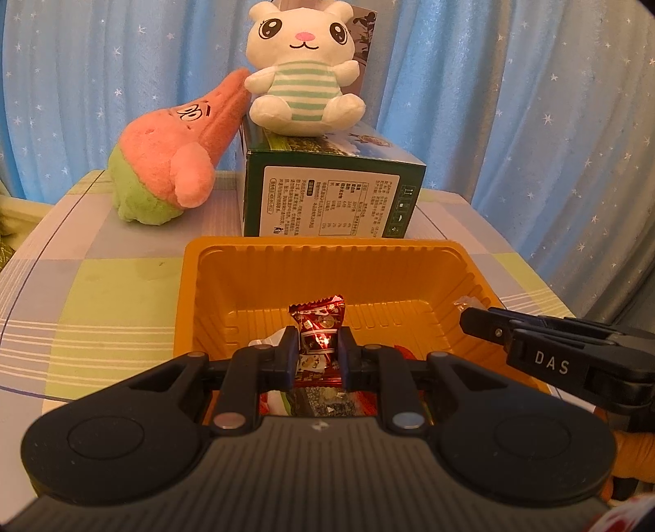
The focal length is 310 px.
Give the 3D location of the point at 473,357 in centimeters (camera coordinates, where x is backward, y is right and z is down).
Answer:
(-26.0, 14.9, 9.6)

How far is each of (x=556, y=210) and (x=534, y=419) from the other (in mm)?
956

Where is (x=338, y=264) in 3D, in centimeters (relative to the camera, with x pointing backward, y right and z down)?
(-27.7, 1.7, 0.5)

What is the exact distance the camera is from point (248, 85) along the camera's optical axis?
10.82 inches

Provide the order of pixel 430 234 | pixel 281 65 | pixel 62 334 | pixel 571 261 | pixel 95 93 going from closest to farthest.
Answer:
pixel 62 334 → pixel 281 65 → pixel 430 234 → pixel 95 93 → pixel 571 261

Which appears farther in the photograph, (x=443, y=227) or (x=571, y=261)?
(x=571, y=261)

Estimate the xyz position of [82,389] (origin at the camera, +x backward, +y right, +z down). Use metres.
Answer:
(-0.178, -0.195, 0.107)

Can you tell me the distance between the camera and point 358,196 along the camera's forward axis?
334 millimetres

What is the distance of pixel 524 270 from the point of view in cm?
44.0

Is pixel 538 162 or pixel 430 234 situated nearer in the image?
pixel 430 234

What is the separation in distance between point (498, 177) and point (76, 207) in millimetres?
924

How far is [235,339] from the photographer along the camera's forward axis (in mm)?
251

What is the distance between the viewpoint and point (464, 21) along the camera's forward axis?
0.446 meters

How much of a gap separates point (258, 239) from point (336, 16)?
275mm

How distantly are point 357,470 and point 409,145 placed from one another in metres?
0.733

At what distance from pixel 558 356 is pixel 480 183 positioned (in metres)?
0.712

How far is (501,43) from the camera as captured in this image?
0.408 meters

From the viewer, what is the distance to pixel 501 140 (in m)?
0.616

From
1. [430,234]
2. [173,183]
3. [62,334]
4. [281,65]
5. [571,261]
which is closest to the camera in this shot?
[62,334]

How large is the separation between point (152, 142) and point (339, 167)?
22.2cm

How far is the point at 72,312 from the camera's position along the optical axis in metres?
0.227

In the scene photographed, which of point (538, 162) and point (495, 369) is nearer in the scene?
point (495, 369)

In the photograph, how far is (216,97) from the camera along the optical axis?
1.171 ft
